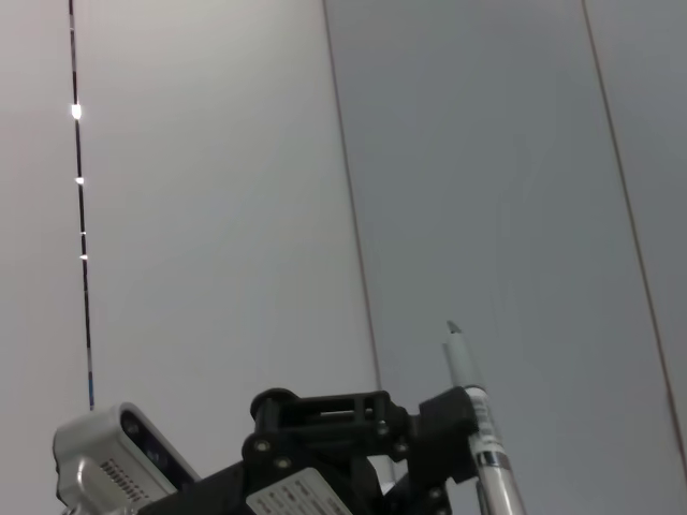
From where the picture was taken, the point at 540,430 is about 63.0 cm away.
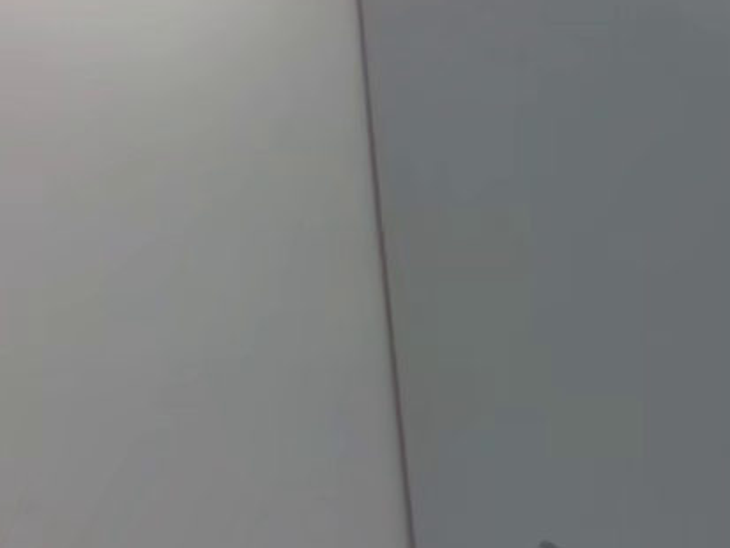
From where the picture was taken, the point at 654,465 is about 63.4 cm away.
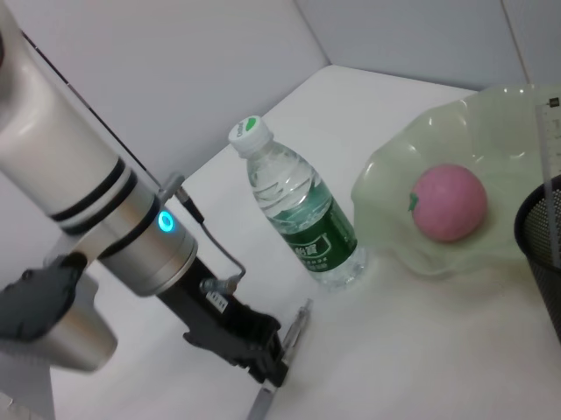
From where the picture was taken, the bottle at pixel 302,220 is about 44.8 cm away.
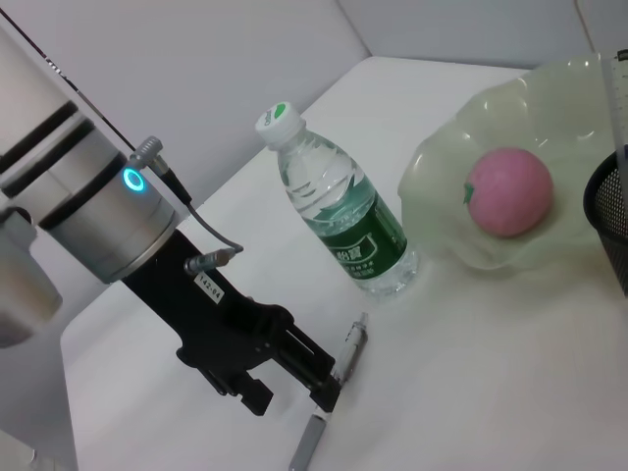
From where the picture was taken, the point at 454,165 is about 51.2 cm away.
